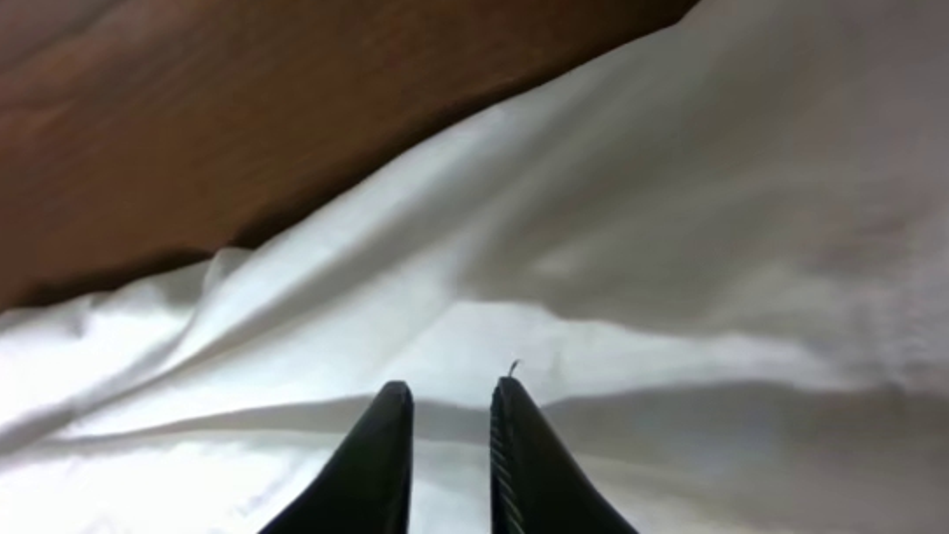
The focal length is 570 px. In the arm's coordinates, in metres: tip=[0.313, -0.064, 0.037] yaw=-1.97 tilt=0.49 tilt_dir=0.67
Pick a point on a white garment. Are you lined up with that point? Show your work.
White garment: at (704, 228)
Where the gripper would land: (534, 328)
Error right in the image ≈ 0.035 m
Error up in the image ≈ 0.027 m
Image right, in the arm's axes = (cos(yaw), sin(yaw)) = (cos(-1.97), sin(-1.97)) = (-0.389, -0.921)
Image up, in the arm's axes = (-sin(yaw), cos(yaw)) = (0.921, -0.389)
Move = error right × image right + error up × image up = 0.035 × (-0.389, -0.921) + 0.027 × (0.921, -0.389) = (0.011, -0.043) m
Goal = tip + move = (0.313, -0.064) + (0.011, -0.043) = (0.324, -0.107) m
Distance to move = √(0.011² + (-0.043)²) = 0.044 m
Lined up (within 0.02 m)? 0.044 ≥ 0.02, so no
